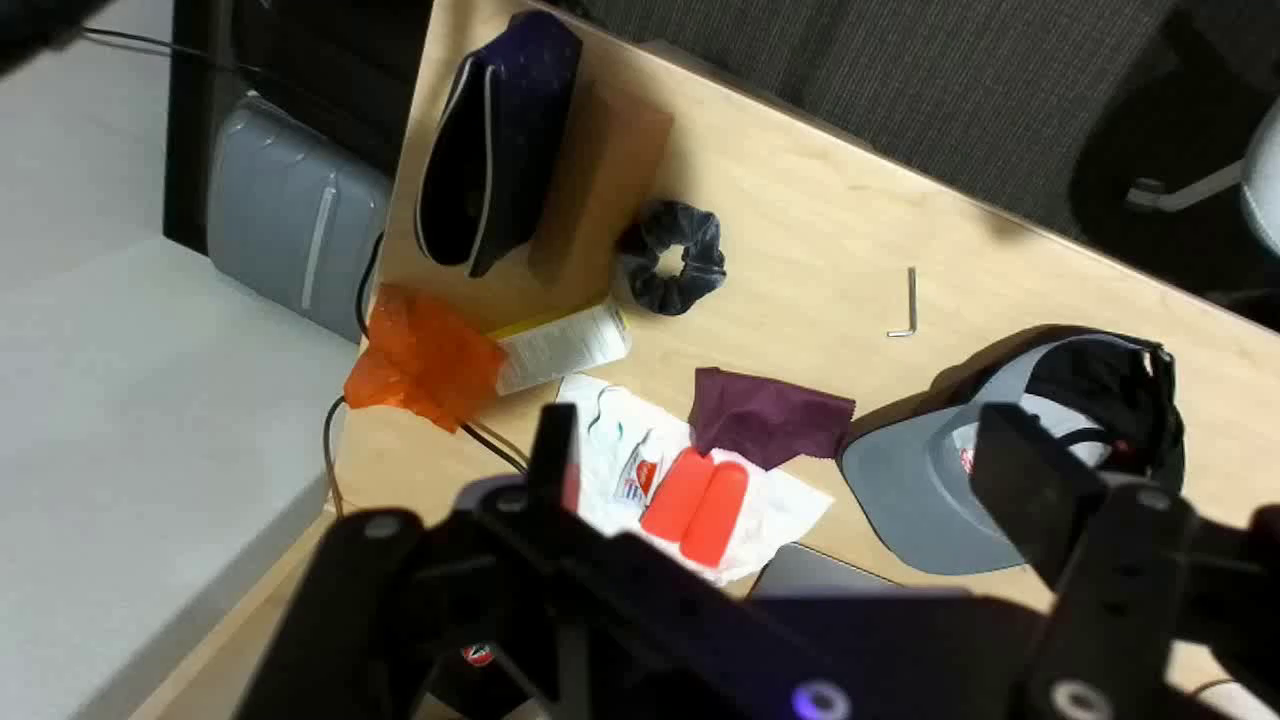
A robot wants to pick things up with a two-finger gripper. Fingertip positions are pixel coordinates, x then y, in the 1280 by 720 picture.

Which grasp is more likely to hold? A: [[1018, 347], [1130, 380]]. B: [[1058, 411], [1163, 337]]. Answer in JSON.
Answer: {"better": "B", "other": "too_narrow"}

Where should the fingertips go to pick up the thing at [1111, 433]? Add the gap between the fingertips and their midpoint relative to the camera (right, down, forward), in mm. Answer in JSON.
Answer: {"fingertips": [[1061, 410], [1155, 327]], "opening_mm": 90, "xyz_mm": [358, 7, 569]}

